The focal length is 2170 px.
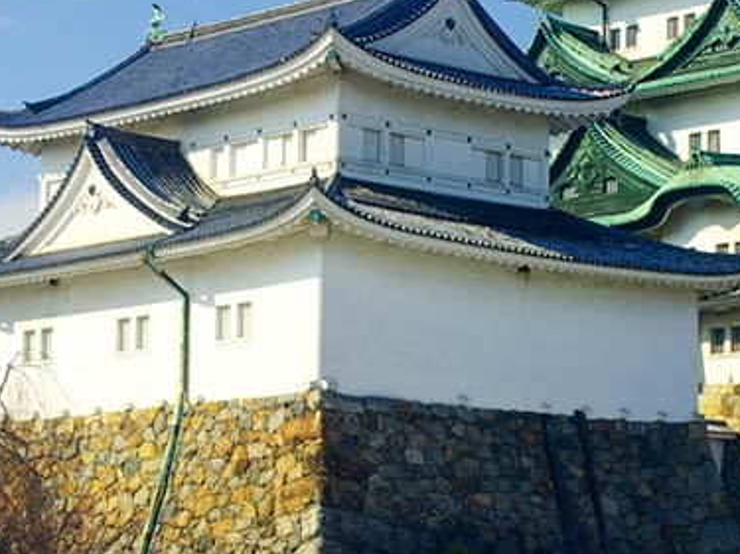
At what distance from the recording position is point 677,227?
56.1 m

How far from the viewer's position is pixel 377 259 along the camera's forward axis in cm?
4195

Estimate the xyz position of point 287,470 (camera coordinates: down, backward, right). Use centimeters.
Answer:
(361, -4064, -154)

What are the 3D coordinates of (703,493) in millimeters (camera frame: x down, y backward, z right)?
(4681, -46285, 7181)

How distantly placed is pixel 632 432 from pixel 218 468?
922cm

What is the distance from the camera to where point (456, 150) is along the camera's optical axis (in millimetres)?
46258

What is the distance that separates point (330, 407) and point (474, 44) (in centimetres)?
999

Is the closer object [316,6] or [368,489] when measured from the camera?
[368,489]

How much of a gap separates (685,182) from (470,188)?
34.9 feet

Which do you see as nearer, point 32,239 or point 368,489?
point 368,489

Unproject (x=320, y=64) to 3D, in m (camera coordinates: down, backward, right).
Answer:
(-4.26, -43.47, -0.98)

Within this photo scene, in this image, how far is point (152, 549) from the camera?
4287 centimetres

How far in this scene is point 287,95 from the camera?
4534 cm

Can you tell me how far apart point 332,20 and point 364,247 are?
15.3 ft

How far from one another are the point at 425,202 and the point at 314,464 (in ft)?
23.5

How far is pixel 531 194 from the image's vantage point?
47.6 meters

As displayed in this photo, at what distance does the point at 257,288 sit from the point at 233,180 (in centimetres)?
446

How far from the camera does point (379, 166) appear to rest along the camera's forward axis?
147 feet

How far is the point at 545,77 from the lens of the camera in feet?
157

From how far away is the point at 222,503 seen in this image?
41.9 meters
